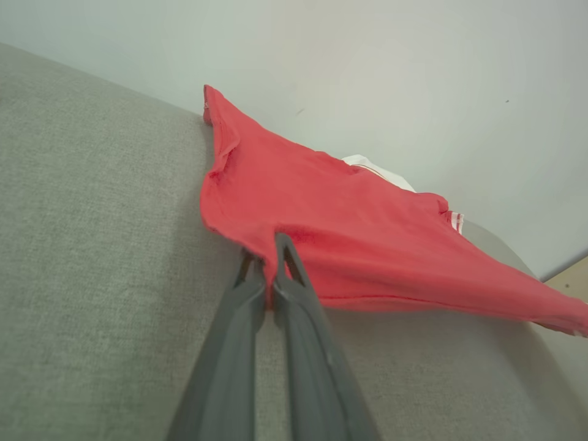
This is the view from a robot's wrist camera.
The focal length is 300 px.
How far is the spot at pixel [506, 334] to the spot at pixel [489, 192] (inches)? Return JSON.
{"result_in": 22.7}
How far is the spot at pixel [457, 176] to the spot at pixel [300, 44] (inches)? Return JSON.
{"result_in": 19.3}
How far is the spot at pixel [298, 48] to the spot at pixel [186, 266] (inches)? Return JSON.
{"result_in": 17.4}
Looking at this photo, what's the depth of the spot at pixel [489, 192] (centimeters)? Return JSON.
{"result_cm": 80.2}
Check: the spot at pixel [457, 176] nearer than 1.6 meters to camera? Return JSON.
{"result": true}
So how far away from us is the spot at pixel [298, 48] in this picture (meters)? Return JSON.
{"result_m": 0.482}
